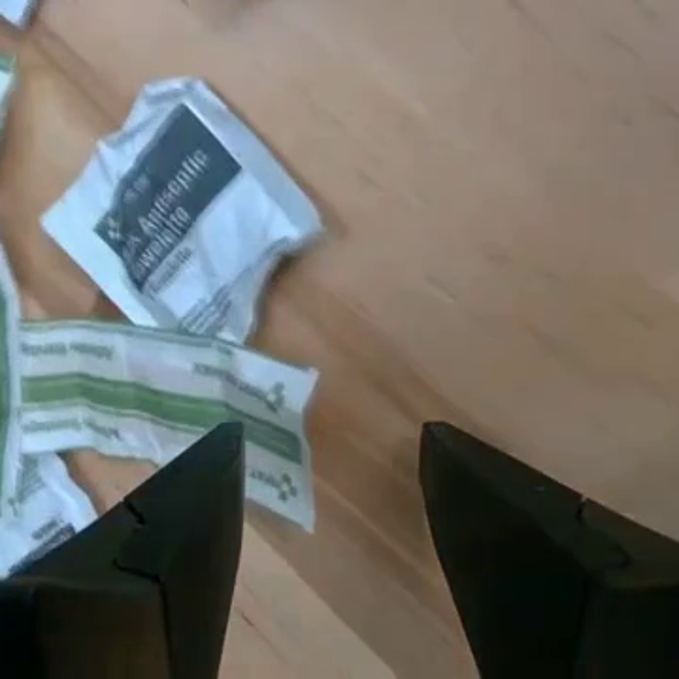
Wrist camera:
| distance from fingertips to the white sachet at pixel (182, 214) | 57 millimetres. |
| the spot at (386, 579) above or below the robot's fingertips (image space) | Below. |
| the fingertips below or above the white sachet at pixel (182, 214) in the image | Below. |
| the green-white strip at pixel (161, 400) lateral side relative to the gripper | Left. |
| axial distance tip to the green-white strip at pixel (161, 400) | 27 millimetres. |
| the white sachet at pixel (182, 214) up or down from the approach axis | Up. |
